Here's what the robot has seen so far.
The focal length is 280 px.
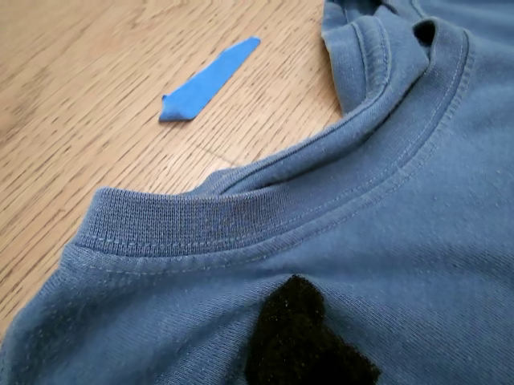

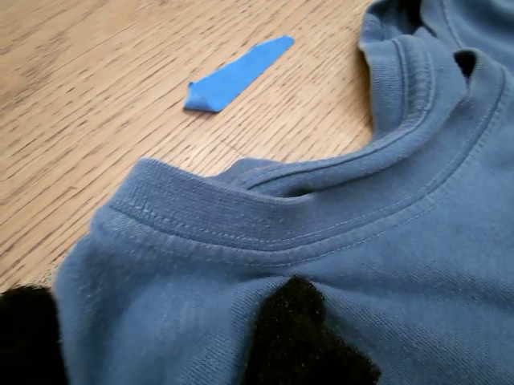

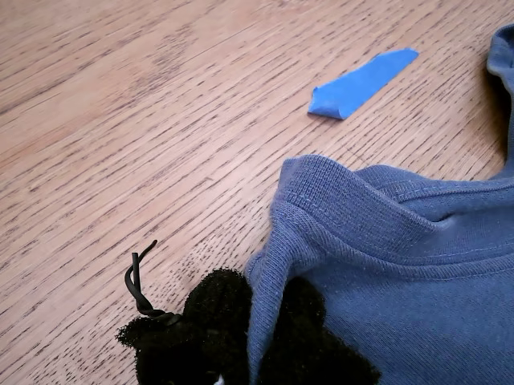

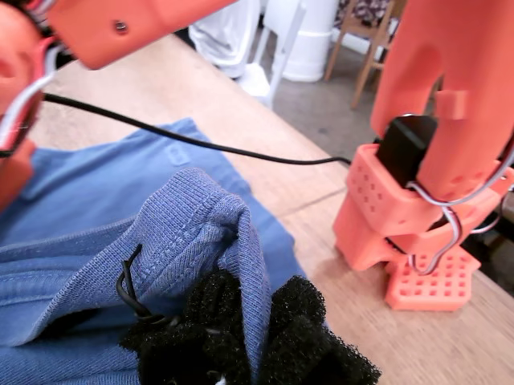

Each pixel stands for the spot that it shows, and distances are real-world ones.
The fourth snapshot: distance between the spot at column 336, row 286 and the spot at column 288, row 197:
4.0 inches
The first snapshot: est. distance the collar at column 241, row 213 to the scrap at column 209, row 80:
2.8 inches
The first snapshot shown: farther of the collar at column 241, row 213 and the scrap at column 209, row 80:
the scrap
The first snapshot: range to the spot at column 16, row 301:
3.3 inches
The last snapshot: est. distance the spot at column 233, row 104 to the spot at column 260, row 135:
4.0 inches
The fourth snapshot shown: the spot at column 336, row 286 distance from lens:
8.1 inches
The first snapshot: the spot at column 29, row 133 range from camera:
4.6 inches
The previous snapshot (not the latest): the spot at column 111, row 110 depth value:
4.3 inches
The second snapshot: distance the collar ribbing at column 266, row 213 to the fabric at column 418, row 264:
1.7 inches
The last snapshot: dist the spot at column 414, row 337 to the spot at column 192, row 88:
18.2 inches
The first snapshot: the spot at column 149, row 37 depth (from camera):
5.5 inches
